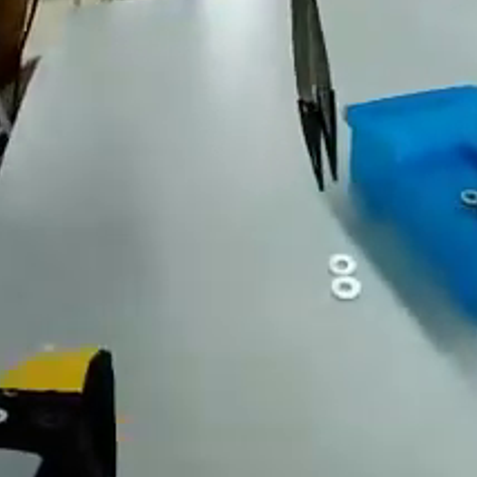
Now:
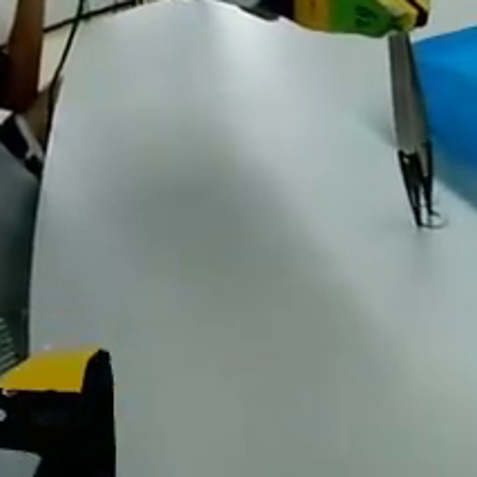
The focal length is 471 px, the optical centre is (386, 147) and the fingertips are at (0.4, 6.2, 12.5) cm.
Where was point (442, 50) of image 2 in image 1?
[391, 112]
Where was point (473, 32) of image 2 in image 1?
[431, 96]
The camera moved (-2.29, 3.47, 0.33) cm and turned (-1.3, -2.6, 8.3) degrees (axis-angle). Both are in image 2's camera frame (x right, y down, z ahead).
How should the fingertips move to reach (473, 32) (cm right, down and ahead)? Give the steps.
In image 1: (431, 96)
Lens distortion: too large to triangulate
Depth by eye ≈ 33.9 cm
Right of the camera ≈ 6.4 cm
Down from the camera ≈ -8.6 cm
Offset = (right, down, depth) − fingertips = (6.4, -8.6, 33.9) − (0.4, 6.2, 12.5) = (6.0, -14.8, 21.4) cm
Would the fingertips close on that exact spot? no
